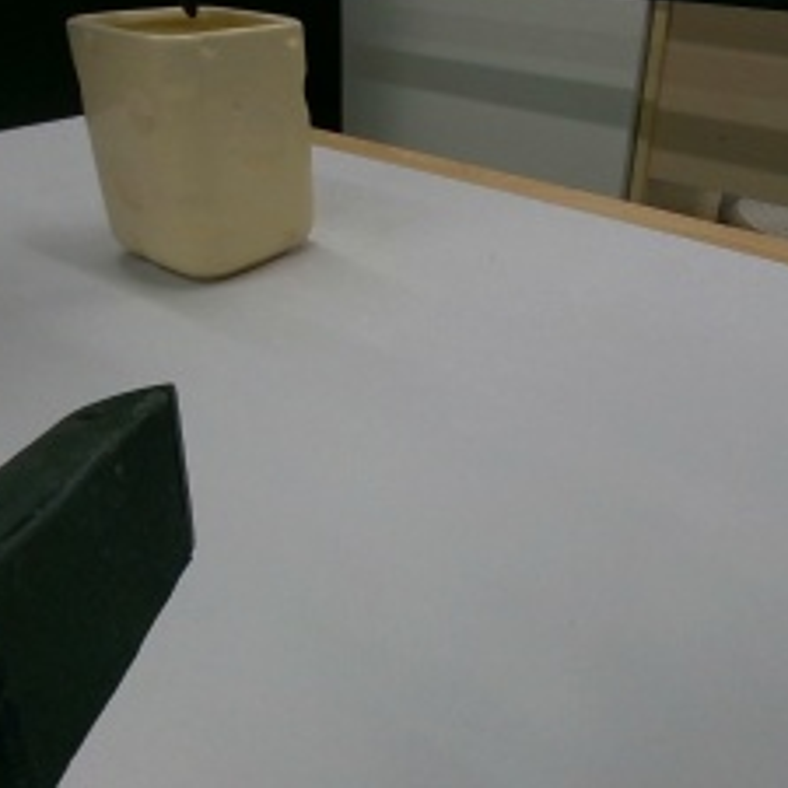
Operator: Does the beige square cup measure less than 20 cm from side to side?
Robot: yes
